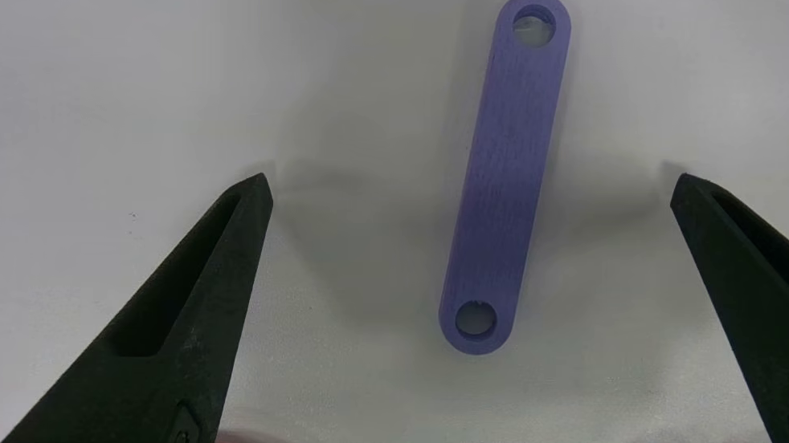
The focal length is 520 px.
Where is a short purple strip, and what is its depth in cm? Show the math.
Pixel: (504, 168)
Endpoints: (467, 165), (542, 180)
Span in the image = sqrt((542 - 467)**2 + (180 - 165)**2) = 76 px
Real span ~ 1.8 cm
Depth = focal length * real span / span in the image = 520 * 1.8 / 76 = 12.3 cm
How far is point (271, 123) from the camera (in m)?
0.134
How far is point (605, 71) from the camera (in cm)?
13.4
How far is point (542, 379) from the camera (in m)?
0.134
